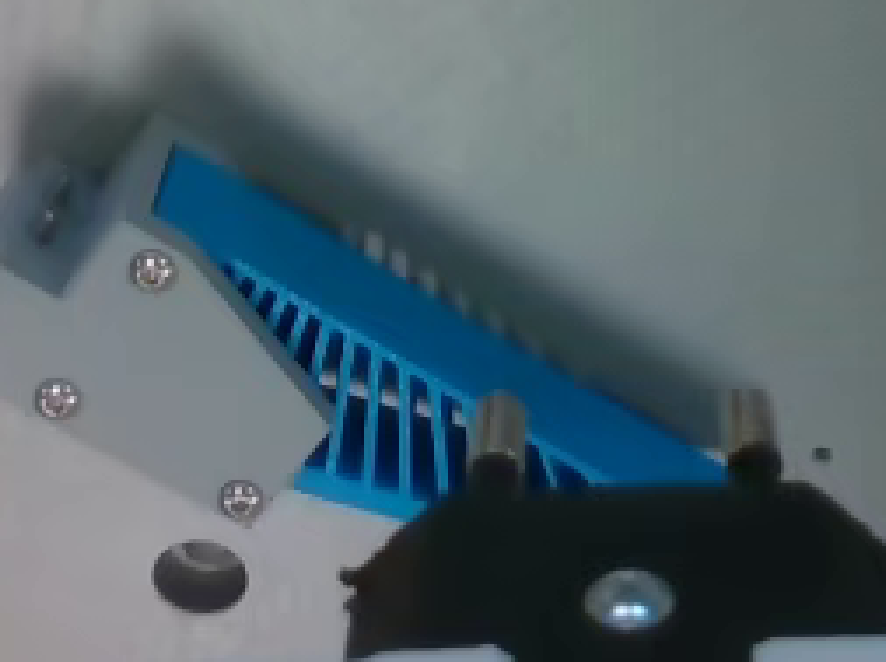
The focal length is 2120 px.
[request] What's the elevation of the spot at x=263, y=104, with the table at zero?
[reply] 0.0 centimeters
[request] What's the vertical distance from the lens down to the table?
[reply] 33.3 centimeters
